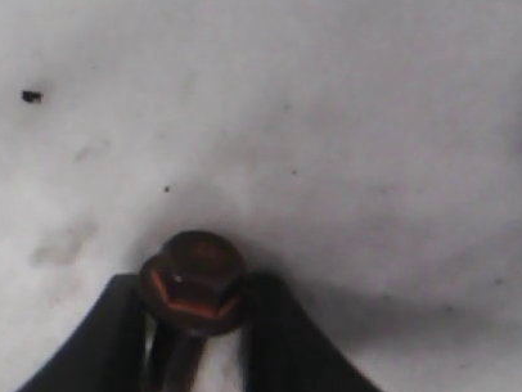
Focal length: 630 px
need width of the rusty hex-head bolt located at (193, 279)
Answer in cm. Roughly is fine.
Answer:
2 centimeters
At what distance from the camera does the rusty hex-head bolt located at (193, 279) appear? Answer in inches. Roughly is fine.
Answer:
4 inches
